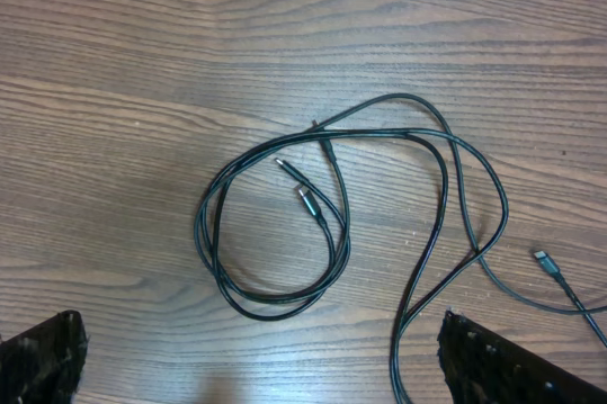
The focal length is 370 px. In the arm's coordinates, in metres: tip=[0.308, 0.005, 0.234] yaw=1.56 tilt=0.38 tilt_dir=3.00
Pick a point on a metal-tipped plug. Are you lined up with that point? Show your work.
Metal-tipped plug: at (306, 196)
Where the gripper would land: (251, 218)
Offset right in the image ≈ 0.050 m
Offset up in the image ≈ 0.022 m
Image right, in the arm's axes = (cos(yaw), sin(yaw)) = (cos(1.56), sin(1.56)) = (0.011, 1.000)
Image up, in the arm's axes = (-sin(yaw), cos(yaw)) = (-1.000, 0.011)
Move = offset right * image right + offset up * image up = 0.050 * (0.011, 1.000) + 0.022 * (-1.000, 0.011) = (-0.021, 0.050) m
New position = tip + move = (0.308, 0.005) + (-0.021, 0.050) = (0.287, 0.055) m
Length of the move = sqrt((-0.021)^2 + 0.050^2) = 0.054 m
Lined up (within 0.02 m)? 0.054 >= 0.02, so no
